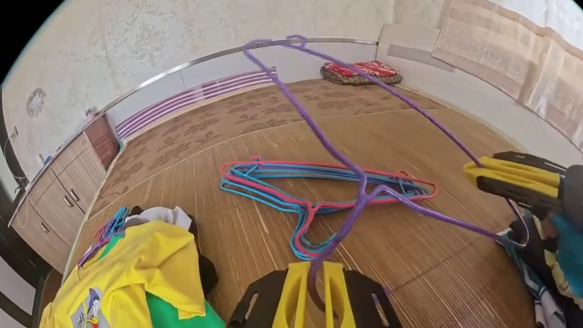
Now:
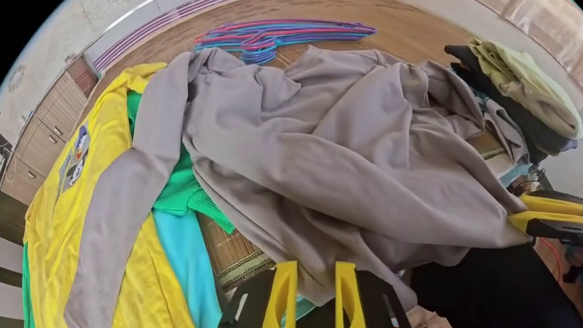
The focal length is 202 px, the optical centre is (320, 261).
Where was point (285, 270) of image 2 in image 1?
moved
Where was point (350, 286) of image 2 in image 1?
moved
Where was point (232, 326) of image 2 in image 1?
on the gripper
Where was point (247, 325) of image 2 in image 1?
on the gripper
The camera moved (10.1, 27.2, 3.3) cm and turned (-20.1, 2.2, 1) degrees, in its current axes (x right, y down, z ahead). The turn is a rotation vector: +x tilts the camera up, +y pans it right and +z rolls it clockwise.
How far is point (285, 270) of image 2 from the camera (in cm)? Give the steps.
In image 1: it moved, so can't triangulate
Estimated depth ≈ 11.0 cm
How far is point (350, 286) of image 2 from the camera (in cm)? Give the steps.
In image 1: it moved, so can't triangulate
Estimated depth ≈ 9.9 cm
